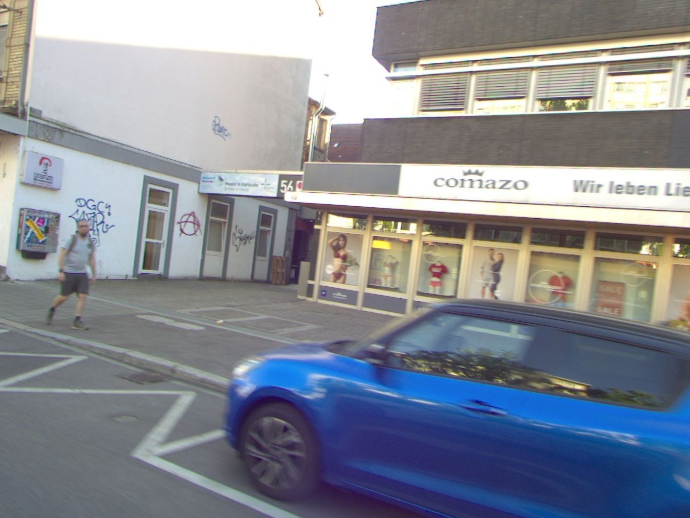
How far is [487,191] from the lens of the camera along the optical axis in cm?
1199

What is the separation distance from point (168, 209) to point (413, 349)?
49.0 ft

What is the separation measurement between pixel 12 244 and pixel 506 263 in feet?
41.2

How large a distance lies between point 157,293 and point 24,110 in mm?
5519

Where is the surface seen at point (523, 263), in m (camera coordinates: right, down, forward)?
(4.43, 0.12, 12.75)

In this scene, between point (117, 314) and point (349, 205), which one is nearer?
point (117, 314)

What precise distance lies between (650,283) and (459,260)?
453 centimetres

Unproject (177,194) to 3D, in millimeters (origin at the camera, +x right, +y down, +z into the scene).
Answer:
(-5690, -2121, 17418)

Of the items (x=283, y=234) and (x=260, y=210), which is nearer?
(x=260, y=210)

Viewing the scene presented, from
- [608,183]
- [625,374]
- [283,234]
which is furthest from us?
[283,234]

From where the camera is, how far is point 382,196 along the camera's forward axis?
13351 mm

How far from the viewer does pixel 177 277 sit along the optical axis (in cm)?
1784

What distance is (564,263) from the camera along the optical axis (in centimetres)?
1277

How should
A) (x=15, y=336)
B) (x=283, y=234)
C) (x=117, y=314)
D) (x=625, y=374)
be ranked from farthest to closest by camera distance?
(x=283, y=234) → (x=117, y=314) → (x=15, y=336) → (x=625, y=374)

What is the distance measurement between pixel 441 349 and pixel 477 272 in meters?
9.35

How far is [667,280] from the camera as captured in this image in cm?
1128

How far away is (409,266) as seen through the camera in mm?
14614

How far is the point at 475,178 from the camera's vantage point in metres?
12.1

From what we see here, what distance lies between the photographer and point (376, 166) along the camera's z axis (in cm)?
1338

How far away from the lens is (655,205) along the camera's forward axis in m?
10.3

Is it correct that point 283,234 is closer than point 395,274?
No

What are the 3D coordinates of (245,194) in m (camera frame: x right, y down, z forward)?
(-3.32, -2.07, 17.17)

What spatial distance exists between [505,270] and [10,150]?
12953mm
